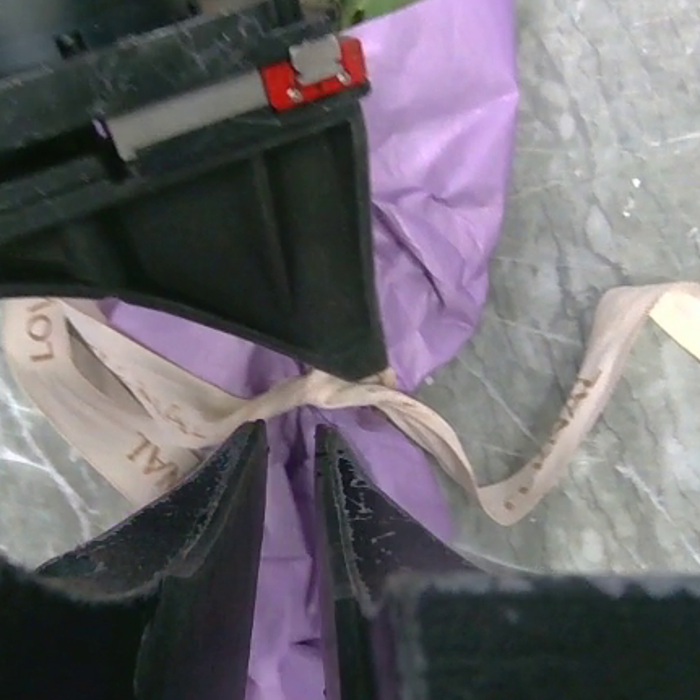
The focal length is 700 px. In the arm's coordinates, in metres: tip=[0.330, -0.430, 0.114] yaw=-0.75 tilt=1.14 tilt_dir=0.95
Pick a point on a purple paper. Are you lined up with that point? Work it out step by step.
Purple paper: at (437, 46)
Spot straight below the gripper: (377, 474)
Error right in the image ≈ 0.031 m
Error up in the image ≈ 0.121 m
Image right, in the arm's axes = (cos(yaw), sin(yaw)) = (cos(-0.75), sin(-0.75)) = (0.732, -0.682)
Image up, in the arm's axes = (-sin(yaw), cos(yaw)) = (0.682, 0.732)
Move = error right × image right + error up × image up = 0.031 × (0.732, -0.682) + 0.121 × (0.682, 0.732) = (0.105, 0.067) m
New position = tip + move = (0.330, -0.430) + (0.105, 0.067) = (0.435, -0.363) m
Distance to move = √(0.105² + 0.067²) = 0.125 m
Lined up (within 0.02 m)? 0.125 ≥ 0.02, so no
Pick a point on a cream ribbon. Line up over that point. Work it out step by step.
Cream ribbon: at (140, 414)
Spot straight below the gripper: (377, 474)
Error right in the image ≈ -0.075 m
Error up in the image ≈ 0.019 m
Image right, in the arm's axes = (cos(yaw), sin(yaw)) = (cos(-0.75), sin(-0.75)) = (0.732, -0.682)
Image up, in the arm's axes = (-sin(yaw), cos(yaw)) = (0.682, 0.732)
Move = error right × image right + error up × image up = -0.075 × (0.732, -0.682) + 0.019 × (0.682, 0.732) = (-0.042, 0.065) m
New position = tip + move = (0.330, -0.430) + (-0.042, 0.065) = (0.288, -0.365) m
Distance to move = √((-0.042)² + 0.065²) = 0.077 m
Already lined up (within 0.02 m)? 0.077 ≥ 0.02, so no
